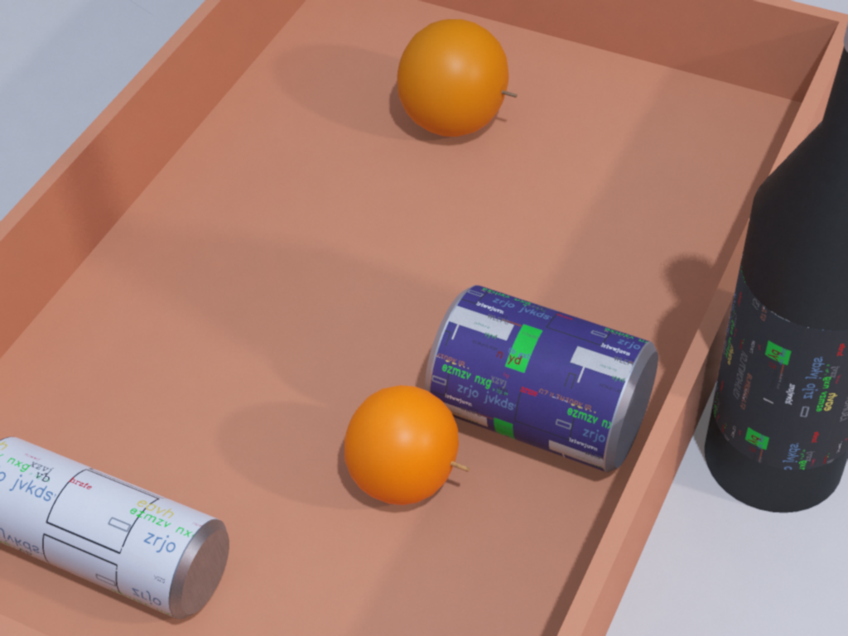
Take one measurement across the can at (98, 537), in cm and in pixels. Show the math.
Actual size ≈ 5.2 cm
Edges: (82, 578), (122, 480)
Size in the image = √((122 - 82)² + (578 - 480)²) = 106 px
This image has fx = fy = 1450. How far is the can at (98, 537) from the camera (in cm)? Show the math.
Depth = focal length × actual size / size in the image = 1450 × 5.2 / 106 = 71.1 cm
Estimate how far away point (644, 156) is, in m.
0.96
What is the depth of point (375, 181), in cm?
95.2
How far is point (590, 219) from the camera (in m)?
0.92
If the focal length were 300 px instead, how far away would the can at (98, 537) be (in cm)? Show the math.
Depth = focal length × actual size / size in the image = 300 × 5.2 / 106 = 14.7 cm
